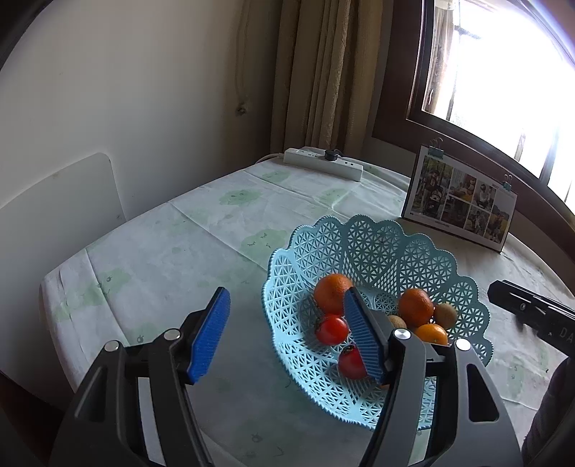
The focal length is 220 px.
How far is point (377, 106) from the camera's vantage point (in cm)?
69.1

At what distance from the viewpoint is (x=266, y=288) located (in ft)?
0.473

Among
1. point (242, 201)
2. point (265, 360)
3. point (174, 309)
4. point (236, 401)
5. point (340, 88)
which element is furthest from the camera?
point (340, 88)

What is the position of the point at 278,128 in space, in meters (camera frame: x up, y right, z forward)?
(0.407, -0.025, 0.773)

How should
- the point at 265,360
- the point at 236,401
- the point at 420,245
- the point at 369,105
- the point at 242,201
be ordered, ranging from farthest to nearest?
the point at 369,105
the point at 242,201
the point at 420,245
the point at 265,360
the point at 236,401

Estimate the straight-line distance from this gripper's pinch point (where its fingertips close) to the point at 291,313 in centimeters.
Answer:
4.7

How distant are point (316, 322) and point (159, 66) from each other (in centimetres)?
65.1

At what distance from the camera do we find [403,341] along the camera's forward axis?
0.066m

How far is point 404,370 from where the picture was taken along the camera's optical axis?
53 millimetres

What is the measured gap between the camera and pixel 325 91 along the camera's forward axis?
2.029ft

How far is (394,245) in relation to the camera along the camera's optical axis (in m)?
0.234

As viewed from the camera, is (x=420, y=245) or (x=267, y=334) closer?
(x=267, y=334)

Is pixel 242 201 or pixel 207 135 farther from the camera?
pixel 207 135

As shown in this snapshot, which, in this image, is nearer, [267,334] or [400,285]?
[267,334]

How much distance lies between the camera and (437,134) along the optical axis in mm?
604

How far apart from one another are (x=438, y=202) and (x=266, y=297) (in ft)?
1.227

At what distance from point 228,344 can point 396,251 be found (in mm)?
202

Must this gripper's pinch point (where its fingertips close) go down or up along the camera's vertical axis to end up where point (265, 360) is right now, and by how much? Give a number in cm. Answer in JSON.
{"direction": "down", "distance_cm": 6.4}

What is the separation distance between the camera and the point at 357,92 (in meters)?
0.610

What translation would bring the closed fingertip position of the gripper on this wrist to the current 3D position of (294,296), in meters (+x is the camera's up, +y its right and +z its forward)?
(-0.017, 0.008, 0.053)

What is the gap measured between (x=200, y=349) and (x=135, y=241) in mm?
232

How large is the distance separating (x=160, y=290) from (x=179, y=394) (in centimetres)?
17.3

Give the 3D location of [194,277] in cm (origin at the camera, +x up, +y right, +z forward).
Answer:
(-4.3, -9.4, 21.2)

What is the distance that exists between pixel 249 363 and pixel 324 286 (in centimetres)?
8.8

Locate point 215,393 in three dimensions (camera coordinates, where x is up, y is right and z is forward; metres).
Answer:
(-0.116, -0.051, 0.126)

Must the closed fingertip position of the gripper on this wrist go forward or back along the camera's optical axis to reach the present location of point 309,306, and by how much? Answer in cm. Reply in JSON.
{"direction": "forward", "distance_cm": 5.9}

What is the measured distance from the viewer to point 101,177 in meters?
0.395
